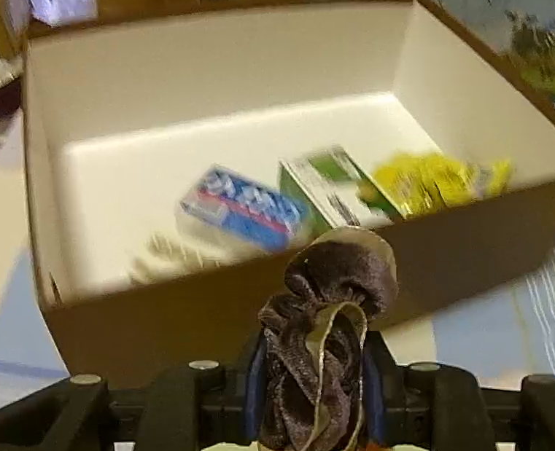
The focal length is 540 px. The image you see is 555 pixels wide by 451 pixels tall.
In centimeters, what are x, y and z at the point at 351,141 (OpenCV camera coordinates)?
(6.6, -7.5, 48.2)

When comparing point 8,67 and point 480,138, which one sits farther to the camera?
point 8,67

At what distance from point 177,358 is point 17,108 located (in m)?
0.842

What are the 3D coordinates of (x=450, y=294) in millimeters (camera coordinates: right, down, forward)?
(114, 46, 346)

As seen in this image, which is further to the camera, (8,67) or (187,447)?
(8,67)

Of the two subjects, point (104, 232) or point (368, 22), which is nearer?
point (104, 232)

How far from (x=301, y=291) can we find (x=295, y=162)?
10.52 inches

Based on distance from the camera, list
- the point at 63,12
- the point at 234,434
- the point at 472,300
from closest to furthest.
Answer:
1. the point at 234,434
2. the point at 472,300
3. the point at 63,12

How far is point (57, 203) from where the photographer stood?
1.285 ft

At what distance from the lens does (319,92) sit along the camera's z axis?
502 millimetres

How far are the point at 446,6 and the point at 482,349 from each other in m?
0.319

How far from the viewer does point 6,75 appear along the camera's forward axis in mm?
899

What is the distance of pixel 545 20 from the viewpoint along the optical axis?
19.02 inches

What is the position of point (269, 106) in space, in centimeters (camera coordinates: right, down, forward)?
(-0.8, -11.0, 49.2)

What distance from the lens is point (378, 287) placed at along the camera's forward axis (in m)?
0.151

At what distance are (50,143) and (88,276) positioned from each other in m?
0.143

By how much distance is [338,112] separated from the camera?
51.0cm

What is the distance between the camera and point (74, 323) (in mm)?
217

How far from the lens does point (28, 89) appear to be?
1.043 ft

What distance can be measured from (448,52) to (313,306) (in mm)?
370

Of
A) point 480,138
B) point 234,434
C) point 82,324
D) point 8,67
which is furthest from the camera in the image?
point 8,67

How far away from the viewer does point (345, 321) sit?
0.139 meters

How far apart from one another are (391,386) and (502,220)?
0.225 m
